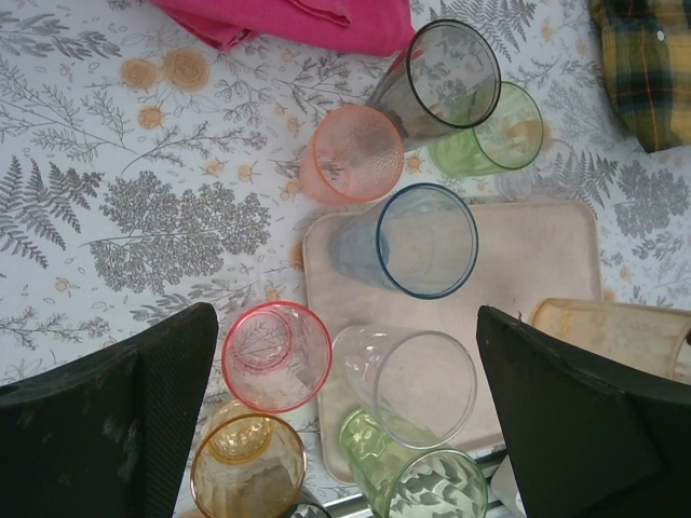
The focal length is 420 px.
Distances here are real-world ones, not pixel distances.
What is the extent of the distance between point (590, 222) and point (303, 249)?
0.377 metres

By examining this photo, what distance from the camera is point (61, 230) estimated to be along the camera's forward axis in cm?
34.8

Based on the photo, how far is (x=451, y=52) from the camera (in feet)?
1.130

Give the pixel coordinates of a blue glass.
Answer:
(416, 243)

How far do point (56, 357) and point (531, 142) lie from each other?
468 millimetres

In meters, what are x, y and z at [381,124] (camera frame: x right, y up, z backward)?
(0.033, 0.111, -0.347)

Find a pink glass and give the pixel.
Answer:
(274, 356)

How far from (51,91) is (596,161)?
611mm

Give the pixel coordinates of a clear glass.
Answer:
(410, 383)

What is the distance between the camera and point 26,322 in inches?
13.33

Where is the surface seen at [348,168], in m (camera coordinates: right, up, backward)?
(0.007, 0.093, -0.430)

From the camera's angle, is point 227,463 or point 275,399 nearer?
point 275,399

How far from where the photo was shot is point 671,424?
0.060 m

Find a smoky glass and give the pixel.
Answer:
(443,82)

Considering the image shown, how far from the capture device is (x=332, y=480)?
42.0 centimetres

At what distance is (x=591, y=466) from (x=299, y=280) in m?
0.347

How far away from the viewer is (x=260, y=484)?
14.15 inches

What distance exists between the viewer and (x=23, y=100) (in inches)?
13.46

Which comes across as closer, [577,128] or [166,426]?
[166,426]

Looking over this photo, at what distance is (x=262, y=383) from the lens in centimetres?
38.9

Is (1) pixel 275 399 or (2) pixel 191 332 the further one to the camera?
(1) pixel 275 399
